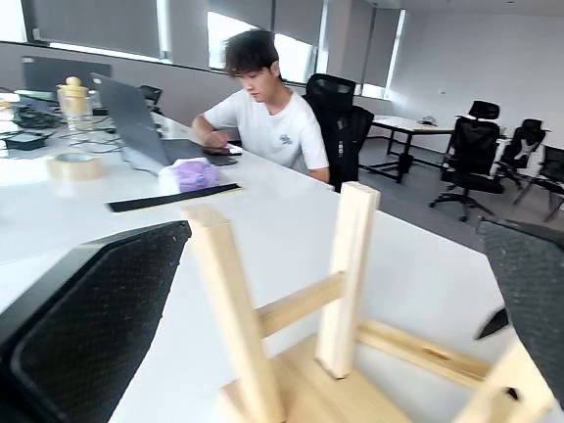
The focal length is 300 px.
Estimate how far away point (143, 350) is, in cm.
7.4
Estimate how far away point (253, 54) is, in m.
1.043
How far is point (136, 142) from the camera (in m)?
0.925
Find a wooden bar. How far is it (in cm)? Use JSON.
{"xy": [286, 310], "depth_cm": 26.6}
